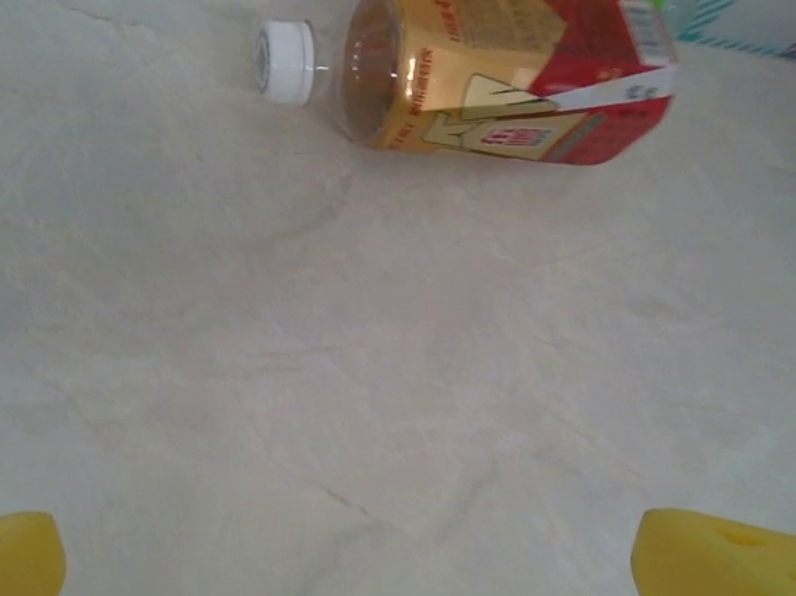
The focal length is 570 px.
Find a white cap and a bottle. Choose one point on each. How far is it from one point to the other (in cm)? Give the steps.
White cap: at (284, 41), depth: about 21.2 cm
Bottle: at (498, 73), depth: about 22.4 cm
Offset in the image plane: about 8.3 cm
Depth offset = 22.4 - 21.2 = 1.2 cm
Distance = sqrt(offset in the image plane^2 + depth offset^2) = sqrt(8.3^2 + 1.2^2) = 8.4 cm
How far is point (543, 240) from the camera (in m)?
0.283
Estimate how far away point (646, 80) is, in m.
0.245
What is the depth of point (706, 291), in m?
0.308
